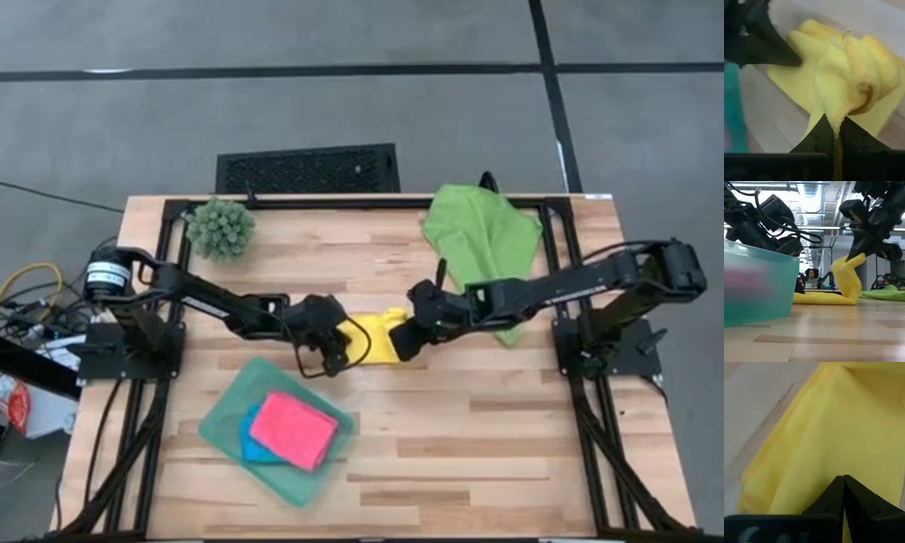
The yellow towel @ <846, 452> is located 3 cm from the end effector's fingertips.
